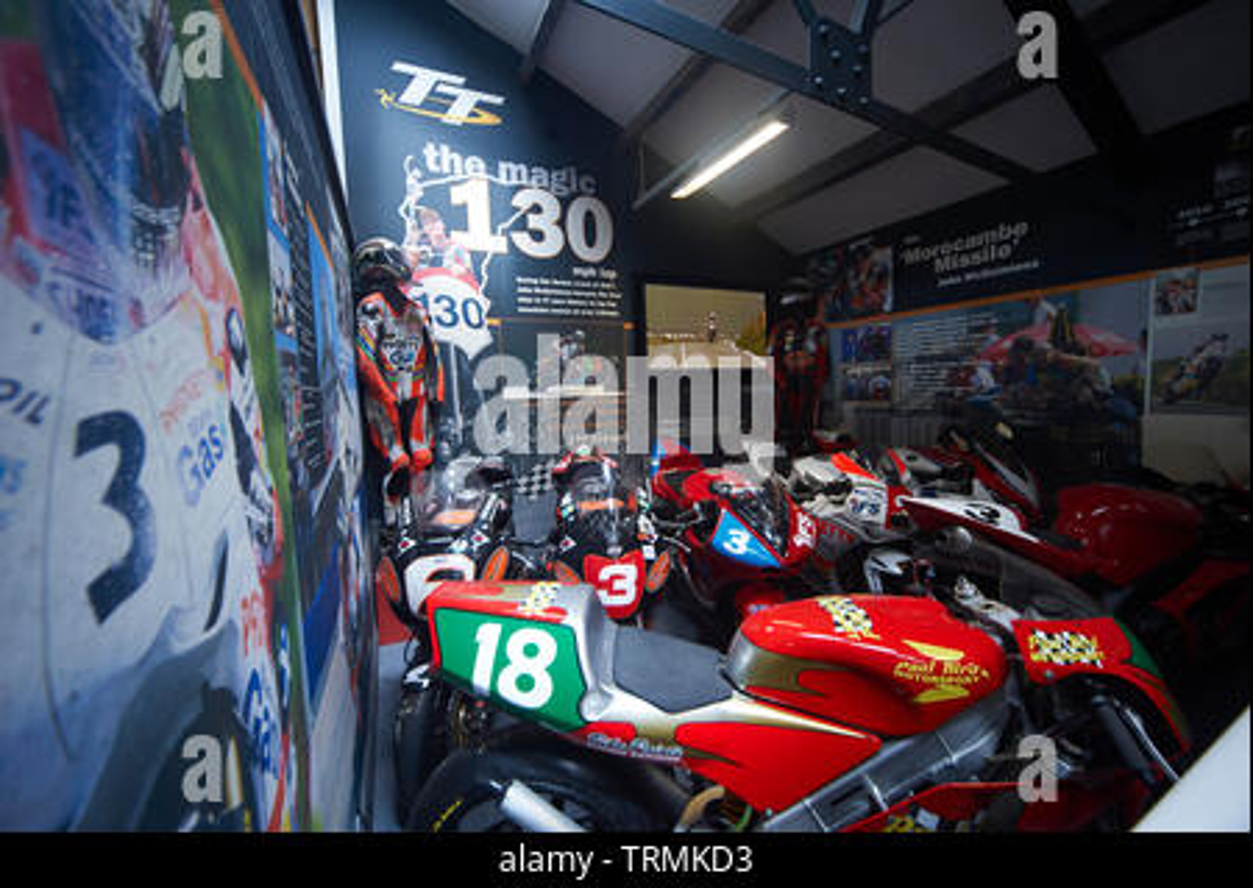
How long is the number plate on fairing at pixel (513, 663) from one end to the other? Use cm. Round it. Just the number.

33

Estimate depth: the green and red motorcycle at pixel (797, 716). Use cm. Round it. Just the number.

107

